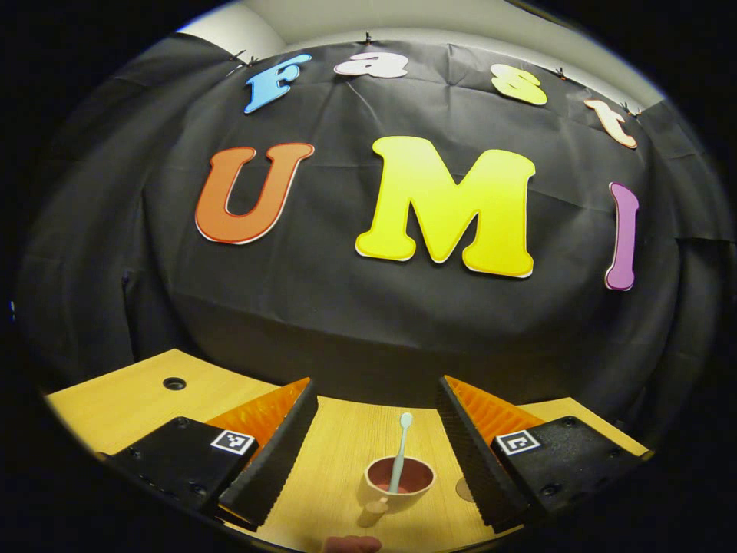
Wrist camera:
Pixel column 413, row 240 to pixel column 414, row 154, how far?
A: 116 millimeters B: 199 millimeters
B: 199 millimeters

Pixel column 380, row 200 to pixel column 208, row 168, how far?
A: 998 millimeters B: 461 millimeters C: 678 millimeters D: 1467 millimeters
B: 461 millimeters

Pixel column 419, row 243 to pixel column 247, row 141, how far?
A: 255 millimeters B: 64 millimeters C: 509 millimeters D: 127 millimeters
C: 509 millimeters

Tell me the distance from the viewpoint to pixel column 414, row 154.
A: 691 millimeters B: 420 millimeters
B: 420 millimeters

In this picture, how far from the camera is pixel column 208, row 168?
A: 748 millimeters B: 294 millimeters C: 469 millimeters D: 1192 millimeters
C: 469 millimeters

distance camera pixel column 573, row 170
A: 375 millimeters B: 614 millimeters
A: 375 millimeters

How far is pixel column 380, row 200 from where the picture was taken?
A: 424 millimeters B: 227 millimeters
A: 424 millimeters

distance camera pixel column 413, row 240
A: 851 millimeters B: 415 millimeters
B: 415 millimeters

